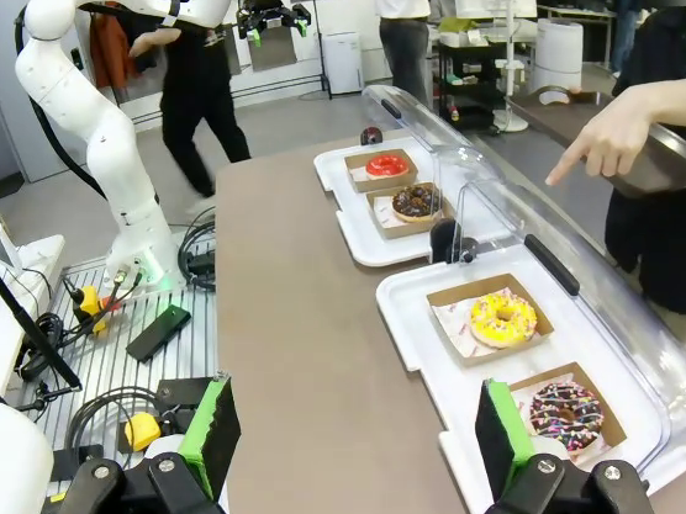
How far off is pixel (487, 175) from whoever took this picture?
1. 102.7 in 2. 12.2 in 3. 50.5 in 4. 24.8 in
4. 24.8 in
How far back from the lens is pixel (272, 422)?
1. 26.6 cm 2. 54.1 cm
2. 54.1 cm
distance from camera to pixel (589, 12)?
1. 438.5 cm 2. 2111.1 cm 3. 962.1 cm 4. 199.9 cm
1. 438.5 cm
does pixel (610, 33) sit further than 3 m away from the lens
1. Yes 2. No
1. Yes
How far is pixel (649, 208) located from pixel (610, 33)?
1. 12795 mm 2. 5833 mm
2. 5833 mm
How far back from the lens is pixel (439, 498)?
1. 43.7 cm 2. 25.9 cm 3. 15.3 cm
1. 43.7 cm
